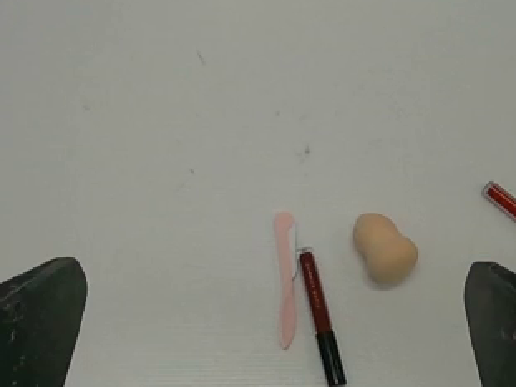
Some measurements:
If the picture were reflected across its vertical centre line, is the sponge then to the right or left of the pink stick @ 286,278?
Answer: Left.
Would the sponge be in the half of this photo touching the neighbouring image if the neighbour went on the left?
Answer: No.
